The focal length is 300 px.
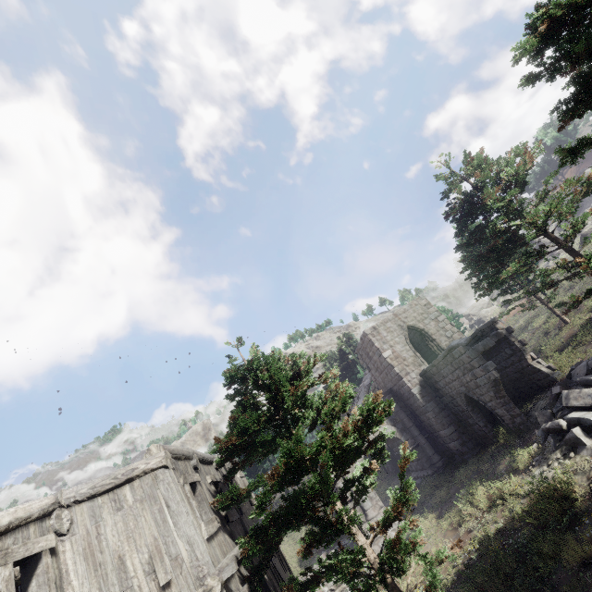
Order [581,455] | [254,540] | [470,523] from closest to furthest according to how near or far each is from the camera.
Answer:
[254,540] → [581,455] → [470,523]

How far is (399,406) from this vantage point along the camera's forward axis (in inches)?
841

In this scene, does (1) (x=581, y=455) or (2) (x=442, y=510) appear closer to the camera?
(1) (x=581, y=455)

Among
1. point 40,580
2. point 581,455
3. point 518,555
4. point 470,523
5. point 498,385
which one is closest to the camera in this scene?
point 40,580

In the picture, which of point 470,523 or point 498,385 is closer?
point 470,523

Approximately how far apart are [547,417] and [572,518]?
4.94 m

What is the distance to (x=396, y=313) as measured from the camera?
22.6 metres

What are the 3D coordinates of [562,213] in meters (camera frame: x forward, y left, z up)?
(12.84, -11.57, 3.59)

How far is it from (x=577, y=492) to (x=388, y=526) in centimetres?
584

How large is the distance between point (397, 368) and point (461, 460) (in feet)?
20.9

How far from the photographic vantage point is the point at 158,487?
6.56 m

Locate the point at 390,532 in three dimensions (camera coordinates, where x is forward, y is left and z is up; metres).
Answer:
(16.50, -5.29, -13.17)

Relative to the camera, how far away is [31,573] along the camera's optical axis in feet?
17.5

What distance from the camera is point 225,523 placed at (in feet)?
27.4

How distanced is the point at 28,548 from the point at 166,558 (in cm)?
238

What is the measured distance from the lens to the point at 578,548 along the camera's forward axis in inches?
275

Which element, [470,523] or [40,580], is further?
[470,523]

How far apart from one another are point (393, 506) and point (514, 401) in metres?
15.3

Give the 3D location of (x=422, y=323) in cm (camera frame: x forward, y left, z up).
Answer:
(2214, -944, -204)

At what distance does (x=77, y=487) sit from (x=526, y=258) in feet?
55.1

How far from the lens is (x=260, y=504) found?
6.83 meters

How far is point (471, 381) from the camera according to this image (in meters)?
15.8

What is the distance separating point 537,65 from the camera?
6.41 m
